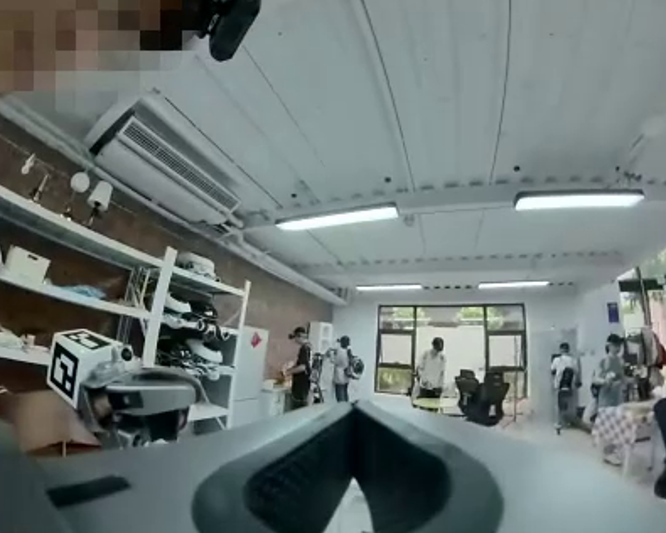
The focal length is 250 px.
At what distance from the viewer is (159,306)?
1757mm

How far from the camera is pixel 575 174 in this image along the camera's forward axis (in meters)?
1.386

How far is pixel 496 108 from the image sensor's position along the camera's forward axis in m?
1.141

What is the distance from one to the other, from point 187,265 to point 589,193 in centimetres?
323.8

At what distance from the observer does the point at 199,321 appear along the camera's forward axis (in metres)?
2.132

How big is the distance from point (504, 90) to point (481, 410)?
350.5 cm

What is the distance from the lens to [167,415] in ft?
0.800

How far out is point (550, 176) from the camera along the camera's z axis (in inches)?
58.55

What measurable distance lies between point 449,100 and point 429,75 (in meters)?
0.202

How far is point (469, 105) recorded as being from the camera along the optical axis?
118.0 centimetres

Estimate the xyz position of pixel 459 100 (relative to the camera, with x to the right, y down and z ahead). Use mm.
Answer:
(678, -930, 1164)

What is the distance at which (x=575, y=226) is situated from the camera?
2.020 m

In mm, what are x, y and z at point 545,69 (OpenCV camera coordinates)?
(1023, -1000, 827)

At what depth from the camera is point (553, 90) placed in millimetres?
905

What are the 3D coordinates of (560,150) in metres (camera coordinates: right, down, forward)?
(1.516, -0.807, 1.251)

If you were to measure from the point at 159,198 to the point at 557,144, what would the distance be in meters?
3.419
